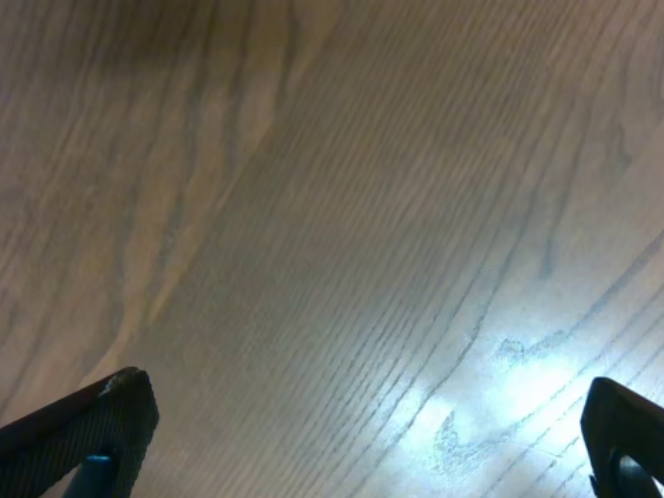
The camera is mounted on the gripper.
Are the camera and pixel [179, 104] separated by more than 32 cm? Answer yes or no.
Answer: no
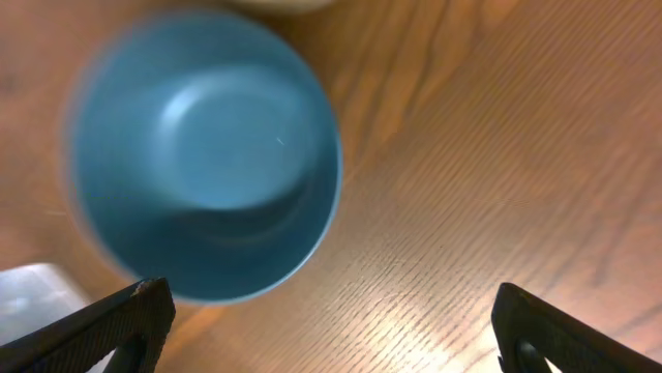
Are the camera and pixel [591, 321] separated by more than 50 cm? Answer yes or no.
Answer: no
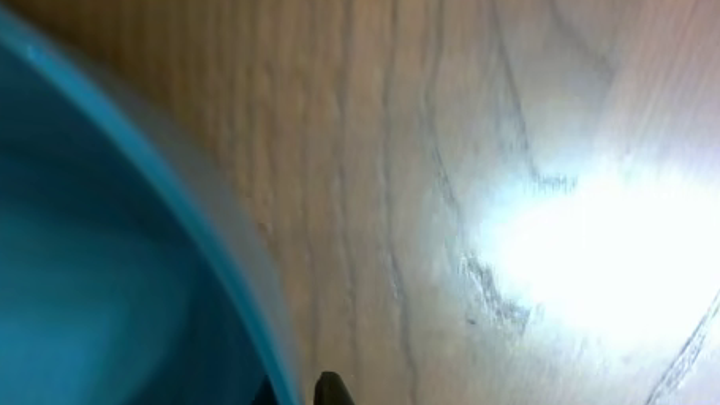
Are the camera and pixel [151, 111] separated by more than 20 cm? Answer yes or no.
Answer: no
